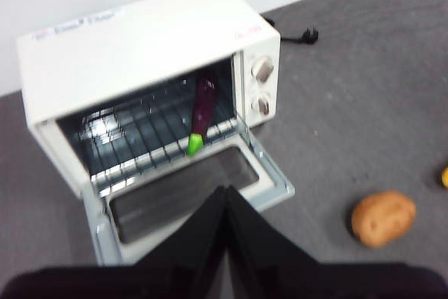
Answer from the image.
1. What is the depth gap between the gripper fingertips and the eggplant at (205, 105), along the approach direction only?
Around 42.5 centimetres.
2. Sideways, where's the eggplant at (205, 105) compared to the fingertips?
Left by 3.3 centimetres.
